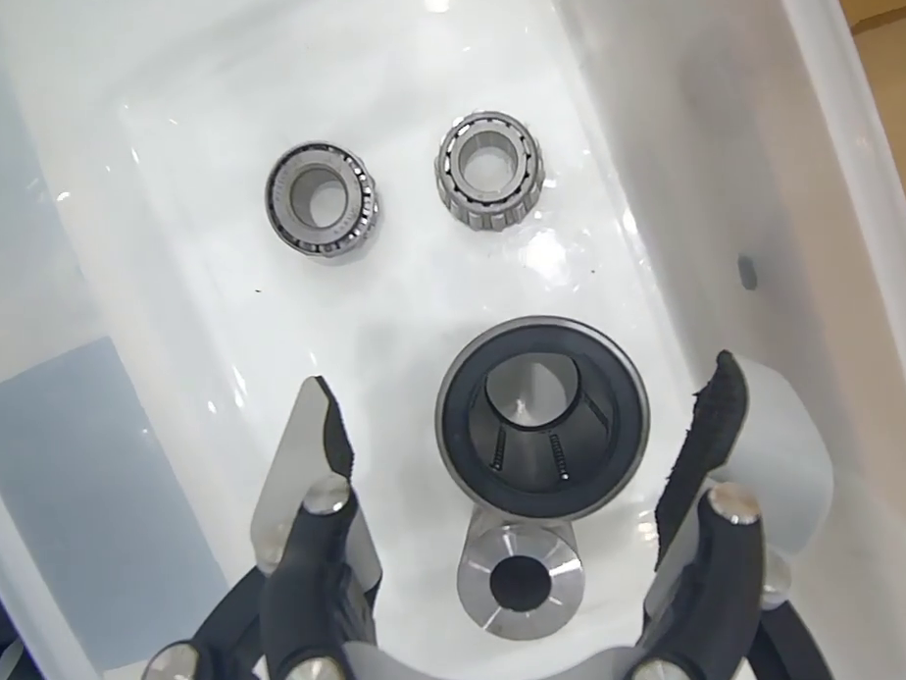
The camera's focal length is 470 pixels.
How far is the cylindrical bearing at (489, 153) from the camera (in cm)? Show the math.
Actual size ≈ 3.8 cm
Edge pixels: (489, 111), (489, 229)
Apparent size = 229 − 111 = 118 px
Distance from the camera = focal length × actual size ÷ apparent size = 470 × 3.8 ÷ 118 = 15.1 cm
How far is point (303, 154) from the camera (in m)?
0.157
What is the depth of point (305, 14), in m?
0.165
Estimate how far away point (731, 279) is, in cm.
13.0
